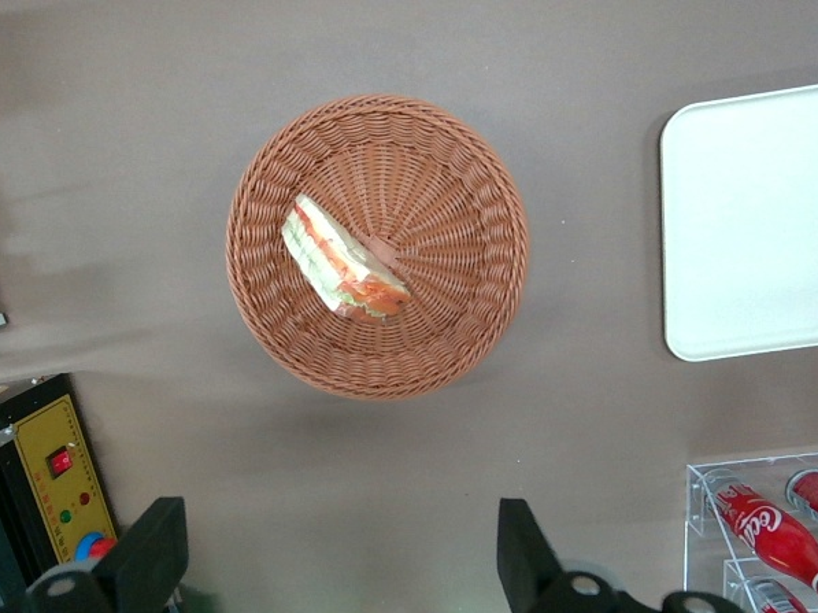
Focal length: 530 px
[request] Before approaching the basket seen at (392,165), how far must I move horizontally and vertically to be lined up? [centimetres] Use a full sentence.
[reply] The alignment correction needed for the basket seen at (392,165) in the tool frame is 2.1 centimeters right and 16.0 centimeters up.
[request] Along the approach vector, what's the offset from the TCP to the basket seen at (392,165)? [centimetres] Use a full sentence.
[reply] The gripper's remaining advance to be level with the basket seen at (392,165) is 40.3 centimeters.
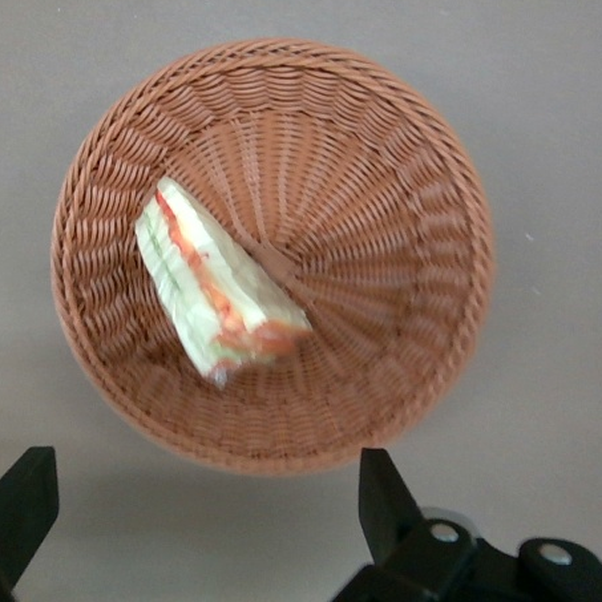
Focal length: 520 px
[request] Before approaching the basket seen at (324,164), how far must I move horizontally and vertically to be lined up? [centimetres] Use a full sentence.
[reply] The alignment correction needed for the basket seen at (324,164) in the tool frame is 6.6 centimeters right and 10.6 centimeters up.
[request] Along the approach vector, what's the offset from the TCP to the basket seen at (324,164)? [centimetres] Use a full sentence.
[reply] The gripper's remaining advance to be level with the basket seen at (324,164) is 22.1 centimeters.
